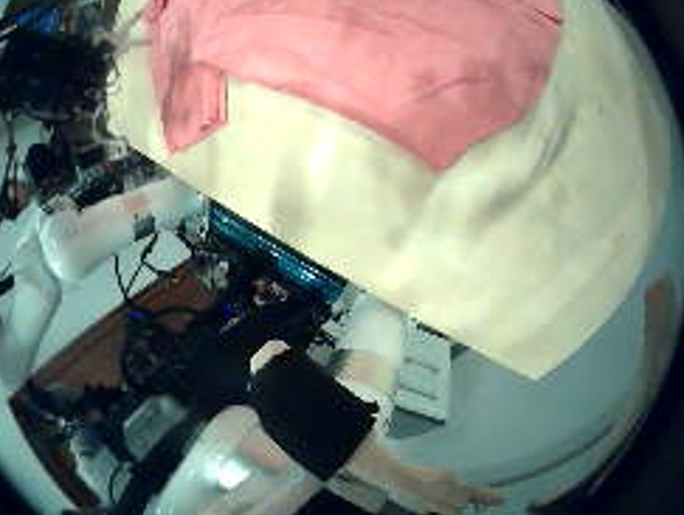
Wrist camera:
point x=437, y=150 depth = 0.175m
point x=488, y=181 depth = 0.183m
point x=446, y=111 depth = 0.158m
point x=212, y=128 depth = 0.227m
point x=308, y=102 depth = 0.191m
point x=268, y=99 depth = 0.198m
